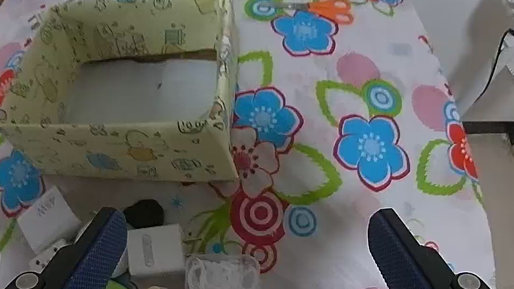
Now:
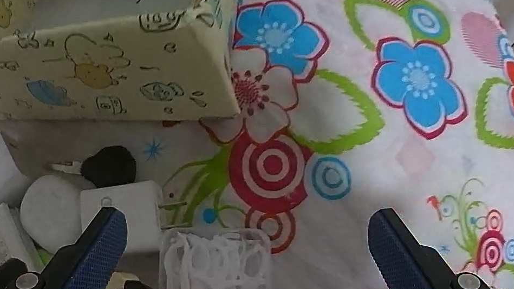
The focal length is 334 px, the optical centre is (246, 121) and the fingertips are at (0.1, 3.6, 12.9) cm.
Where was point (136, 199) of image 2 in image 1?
[166, 236]
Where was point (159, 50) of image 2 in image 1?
[188, 142]
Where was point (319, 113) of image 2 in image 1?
[294, 176]
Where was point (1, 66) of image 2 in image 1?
[72, 143]
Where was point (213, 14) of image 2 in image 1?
[223, 122]
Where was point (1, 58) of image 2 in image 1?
[73, 138]
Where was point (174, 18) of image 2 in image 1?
[200, 126]
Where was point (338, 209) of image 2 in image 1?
[307, 243]
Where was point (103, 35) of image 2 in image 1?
[153, 132]
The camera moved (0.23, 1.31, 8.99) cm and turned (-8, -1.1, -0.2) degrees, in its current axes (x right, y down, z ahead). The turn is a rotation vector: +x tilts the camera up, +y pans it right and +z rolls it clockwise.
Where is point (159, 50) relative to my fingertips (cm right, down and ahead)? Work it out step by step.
In image 1: (188, 142)
Lens distortion: too large to triangulate
Estimated depth ≈ 13.8 cm
Right of the camera ≈ -3.7 cm
Down from the camera ≈ -3.1 cm
From the fingertips = (right, down, depth) − fingertips = (-3.7, -3.1, 13.8) − (0.1, 3.6, 12.9) = (-3.8, -6.7, 0.9) cm
Between the fingers? no
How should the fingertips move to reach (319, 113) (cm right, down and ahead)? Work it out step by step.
In image 1: (294, 176)
Lens distortion: small
Corrected for the turn = (294, 176) rotated by (8, 1.1, 0.2) degrees = (300, 129)
Parallax in x = 300 − 319 = -19 px
Pixels from centre = 300 − 246 = 54 px
Depth = (focal length × move right − pixels from centre × move ahead) / parallax = (334 × 0.23 − 54 × 8.99) / (-19) = (76.82 − 485.46) / (-19) = -408.64 / (-19) = 21.5 cm
Right of the camera = (x − centre x) × depth / focal length = (319 − 246) × 21.5 / 334 = 4.7 cm
Down from the camera = (y − centre y) × depth / focal length = (113 − 121) × 21.5 / 334 = -0.5 cm
From the fingertips = (right, down, depth) − fingertips = (4.7, -0.5, 21.5) − (0.1, 3.6, 12.9) = (4.6, -4.1, 8.6) cm
Between the fingers? no
